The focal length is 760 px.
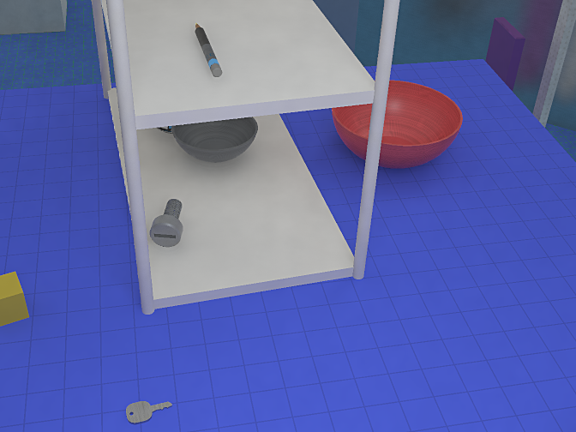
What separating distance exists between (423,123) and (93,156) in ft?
1.623

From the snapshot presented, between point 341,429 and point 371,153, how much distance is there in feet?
0.928

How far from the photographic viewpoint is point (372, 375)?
31.27 inches

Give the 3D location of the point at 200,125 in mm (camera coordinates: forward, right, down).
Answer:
(1113, -129, -133)

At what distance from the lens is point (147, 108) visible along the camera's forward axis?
2.352ft

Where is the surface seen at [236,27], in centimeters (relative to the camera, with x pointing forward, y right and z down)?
(86.7, -5.9, -21.5)

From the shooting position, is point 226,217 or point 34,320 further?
point 226,217

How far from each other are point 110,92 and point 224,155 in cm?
29.8

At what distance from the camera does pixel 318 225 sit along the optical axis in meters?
0.968

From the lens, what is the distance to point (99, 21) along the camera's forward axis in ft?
3.777

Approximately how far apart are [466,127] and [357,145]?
244 millimetres

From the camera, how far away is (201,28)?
0.838 meters

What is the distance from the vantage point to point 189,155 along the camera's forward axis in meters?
1.083

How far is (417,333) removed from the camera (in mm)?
844

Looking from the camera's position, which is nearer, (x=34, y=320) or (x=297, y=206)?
(x=34, y=320)

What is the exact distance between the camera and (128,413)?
0.741m
